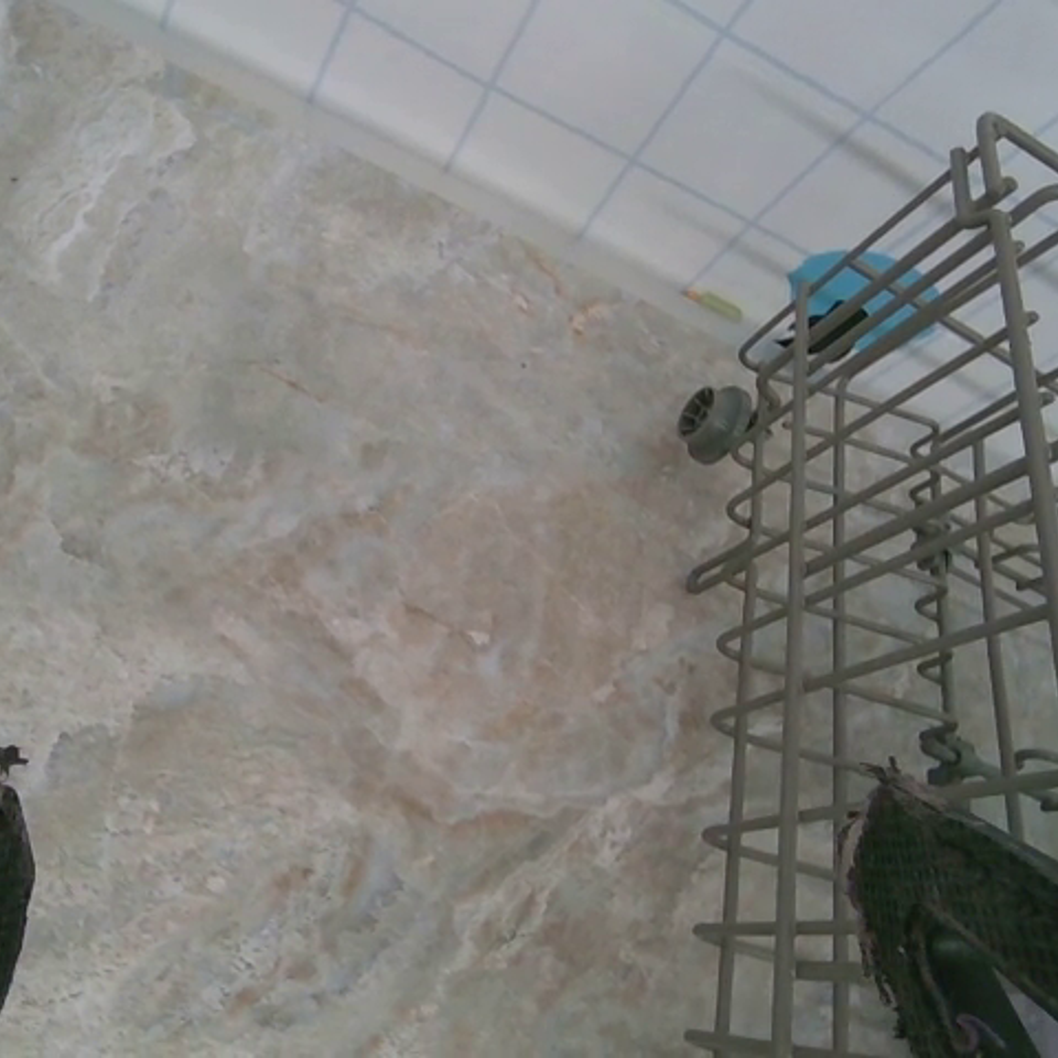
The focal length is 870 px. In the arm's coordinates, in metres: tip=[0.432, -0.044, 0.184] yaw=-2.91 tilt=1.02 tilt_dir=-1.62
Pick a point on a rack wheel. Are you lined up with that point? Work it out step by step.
Rack wheel: at (713, 424)
Spot straight below the gripper: (181, 920)
Error right in the image: about 0.190 m
Error up in the image: about 0.196 m
Image right, in the arm's axes = (cos(yaw), sin(yaw)) = (cos(-2.91), sin(-2.91)) = (-0.973, -0.230)
Image up, in the arm's axes = (-sin(yaw), cos(yaw)) = (0.230, -0.973)
Move = error right * image right + error up * image up = 0.190 * (-0.973, -0.230) + 0.196 * (0.230, -0.973) = (-0.140, -0.234) m
Target = tip + move = (0.432, -0.044) + (-0.140, -0.234) = (0.292, -0.278) m
Length of the move = sqrt((-0.140)^2 + (-0.234)^2) = 0.273 m
Lined up (within 0.02 m)? 0.273 >= 0.02, so no
